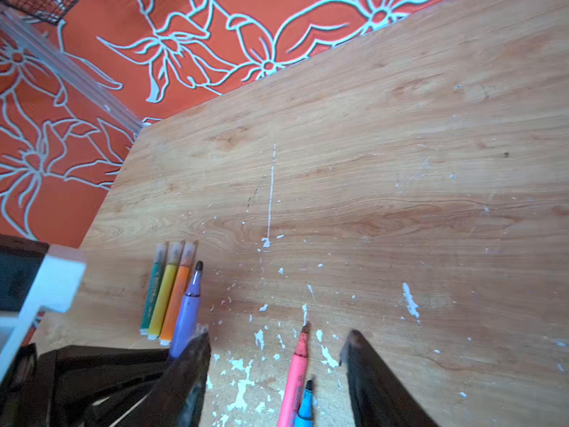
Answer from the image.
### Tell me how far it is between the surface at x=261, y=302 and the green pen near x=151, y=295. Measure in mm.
197

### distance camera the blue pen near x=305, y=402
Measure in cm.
22

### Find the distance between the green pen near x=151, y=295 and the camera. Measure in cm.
37

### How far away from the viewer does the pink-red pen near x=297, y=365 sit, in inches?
9

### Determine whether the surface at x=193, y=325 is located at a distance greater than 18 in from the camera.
no

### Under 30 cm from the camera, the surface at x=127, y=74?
no

